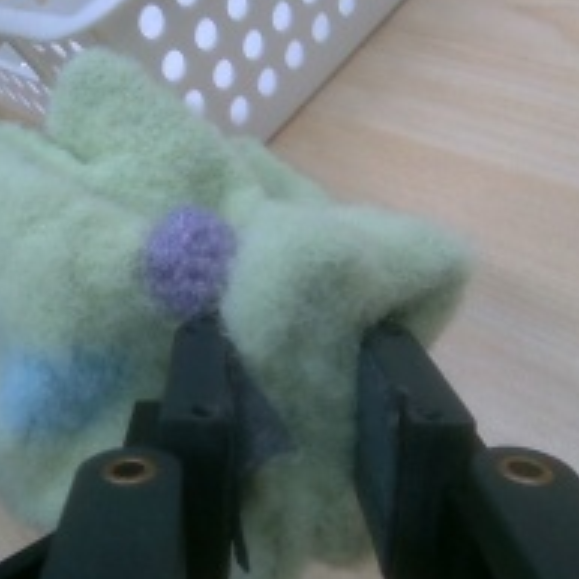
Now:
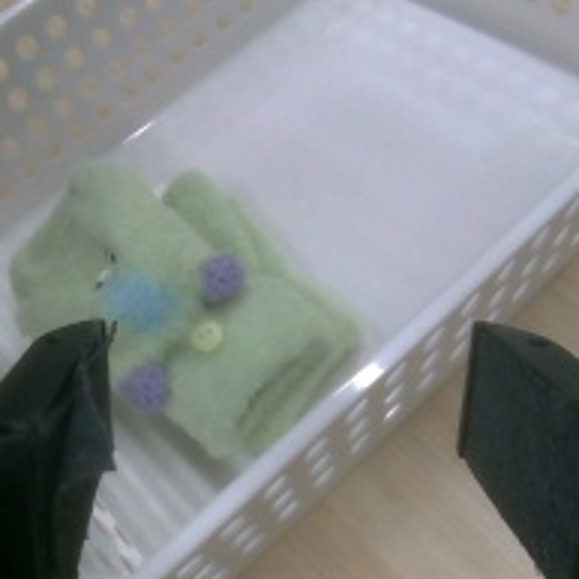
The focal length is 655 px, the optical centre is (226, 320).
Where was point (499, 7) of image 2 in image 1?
out of view
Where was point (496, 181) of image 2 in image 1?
out of view
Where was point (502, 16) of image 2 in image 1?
out of view
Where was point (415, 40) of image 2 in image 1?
out of view
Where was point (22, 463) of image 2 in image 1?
on the gripper
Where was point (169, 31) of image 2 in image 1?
out of view
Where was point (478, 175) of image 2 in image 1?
out of view
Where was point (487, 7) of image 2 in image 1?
out of view
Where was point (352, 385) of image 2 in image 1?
out of view
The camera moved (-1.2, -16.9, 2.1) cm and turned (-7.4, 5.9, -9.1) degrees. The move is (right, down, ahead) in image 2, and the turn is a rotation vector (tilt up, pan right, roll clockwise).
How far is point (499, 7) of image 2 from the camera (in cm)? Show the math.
In image 1: out of view, so can't triangulate
Estimated depth: about 28.7 cm
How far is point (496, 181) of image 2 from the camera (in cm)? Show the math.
In image 1: out of view, so can't triangulate
Estimated depth: about 25.9 cm
